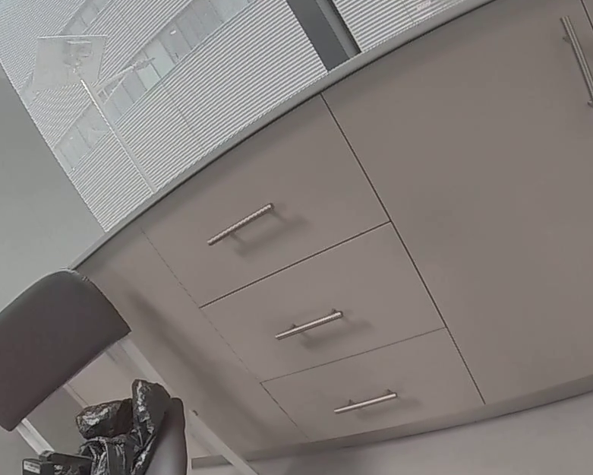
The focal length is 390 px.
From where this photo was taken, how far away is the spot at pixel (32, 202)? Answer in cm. Looks like 138.0cm.
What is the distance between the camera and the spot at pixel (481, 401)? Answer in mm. 699mm or so.
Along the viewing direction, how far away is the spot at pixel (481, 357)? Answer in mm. 656mm, roughly.
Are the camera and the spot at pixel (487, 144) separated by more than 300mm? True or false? true
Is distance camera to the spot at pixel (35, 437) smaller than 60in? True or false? true
